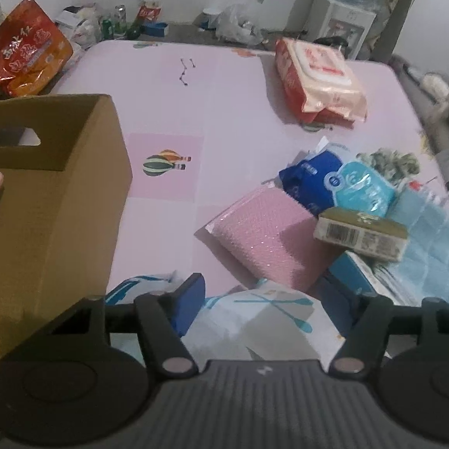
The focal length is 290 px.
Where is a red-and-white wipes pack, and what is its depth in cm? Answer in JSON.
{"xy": [319, 80], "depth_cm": 36.5}
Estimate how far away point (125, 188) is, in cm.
26.5
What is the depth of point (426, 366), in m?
0.054
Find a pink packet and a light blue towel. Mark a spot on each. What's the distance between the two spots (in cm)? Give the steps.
Pink packet: pixel (265, 236), depth: about 25.4 cm
Light blue towel: pixel (436, 243), depth: about 25.8 cm
Gap across the image: about 17.4 cm
Depth gap = 25.8 - 25.4 = 0.4 cm
Distance = sqrt(gap across the image^2 + depth gap^2) = sqrt(17.4^2 + 0.4^2) = 17.4 cm
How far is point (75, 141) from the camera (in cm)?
23.2
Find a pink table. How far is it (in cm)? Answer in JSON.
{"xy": [191, 103], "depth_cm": 37.1}
